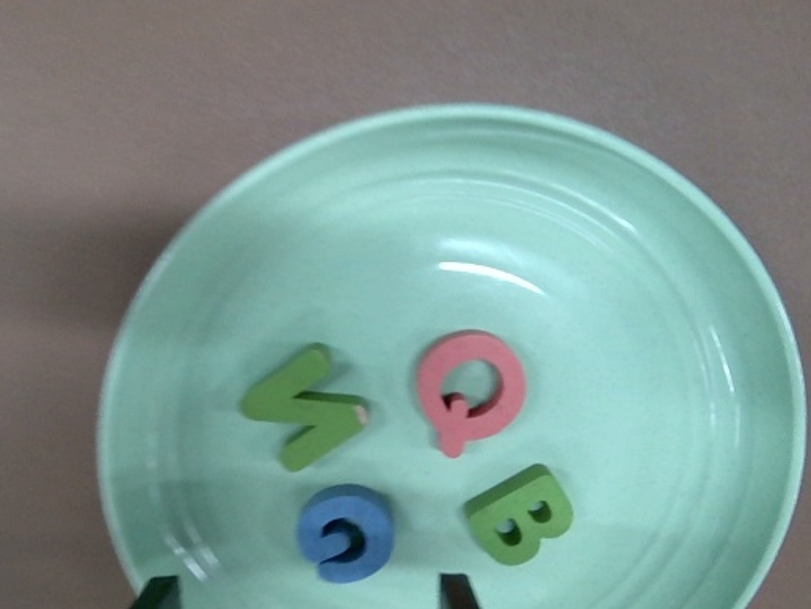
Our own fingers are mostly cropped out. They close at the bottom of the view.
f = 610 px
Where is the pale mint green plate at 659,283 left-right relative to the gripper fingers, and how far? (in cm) 10 centimeters right
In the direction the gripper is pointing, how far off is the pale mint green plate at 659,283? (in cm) 2 centimeters
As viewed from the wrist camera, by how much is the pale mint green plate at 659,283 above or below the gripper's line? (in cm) 9 centimeters up
